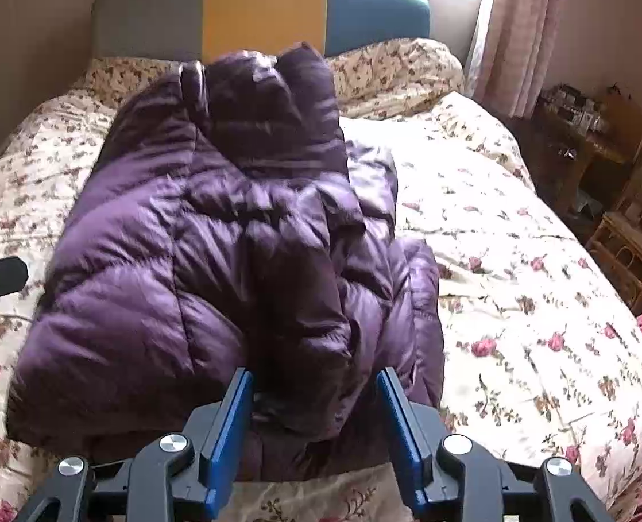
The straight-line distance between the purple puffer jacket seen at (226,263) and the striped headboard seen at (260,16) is 104 centimetres.
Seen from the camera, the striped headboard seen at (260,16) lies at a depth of 87 centimetres.
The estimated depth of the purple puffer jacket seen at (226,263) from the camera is 14 centimetres.
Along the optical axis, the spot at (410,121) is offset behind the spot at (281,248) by 83 centimetres.
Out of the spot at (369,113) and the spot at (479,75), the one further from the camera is the spot at (479,75).
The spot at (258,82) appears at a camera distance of 20 centimetres.
